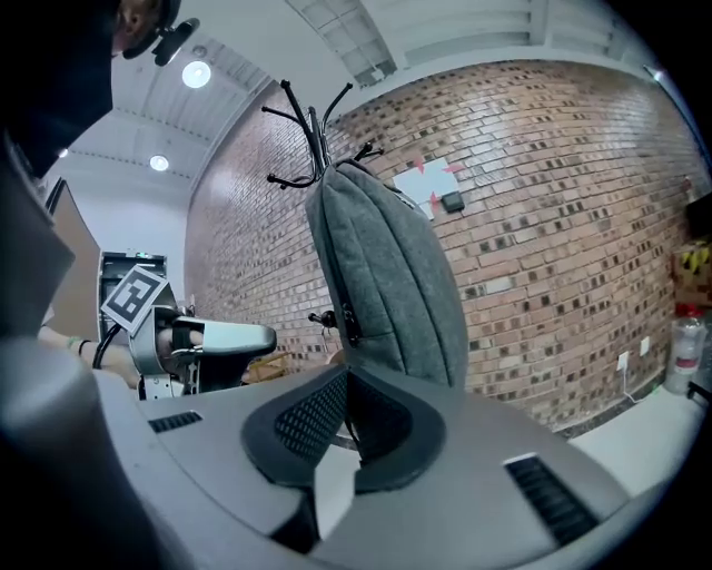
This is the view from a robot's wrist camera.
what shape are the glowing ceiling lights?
round
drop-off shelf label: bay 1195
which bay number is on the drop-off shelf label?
the label says bay 1195.
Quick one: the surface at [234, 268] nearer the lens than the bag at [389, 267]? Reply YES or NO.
NO.
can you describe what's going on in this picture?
it's a fisheye view of an indoor room with a brick wall, a white ceiling and round lights. a bag hangs from a rack in the middle, with gripper parts along the bottom and another gripper-like device with a black and white marker on the left. there's a clear bottle and some other clutter over on the right.
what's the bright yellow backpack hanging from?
the backpack is actually grey, and it looks to be hanging on a black coat rack.
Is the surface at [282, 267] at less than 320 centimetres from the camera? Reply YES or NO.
YES.
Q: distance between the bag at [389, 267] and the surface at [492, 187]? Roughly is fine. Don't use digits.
Ninety centimetres.
